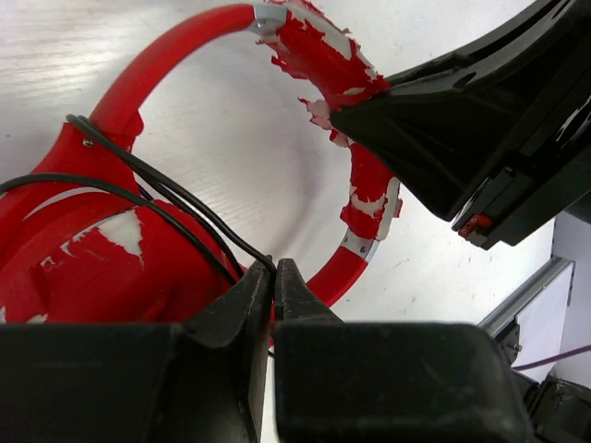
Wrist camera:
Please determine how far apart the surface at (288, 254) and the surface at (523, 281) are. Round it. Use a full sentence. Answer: Going straight from the surface at (288, 254) to the surface at (523, 281) covers 0.43 meters.
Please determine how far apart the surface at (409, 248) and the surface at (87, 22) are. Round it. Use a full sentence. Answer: Going straight from the surface at (409, 248) to the surface at (87, 22) covers 0.29 meters.
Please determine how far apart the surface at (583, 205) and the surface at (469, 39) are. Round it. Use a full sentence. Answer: Going straight from the surface at (583, 205) to the surface at (469, 39) covers 0.26 meters.
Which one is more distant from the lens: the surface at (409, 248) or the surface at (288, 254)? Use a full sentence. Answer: Of the surface at (409, 248) and the surface at (288, 254), the one sitting further away is the surface at (409, 248).
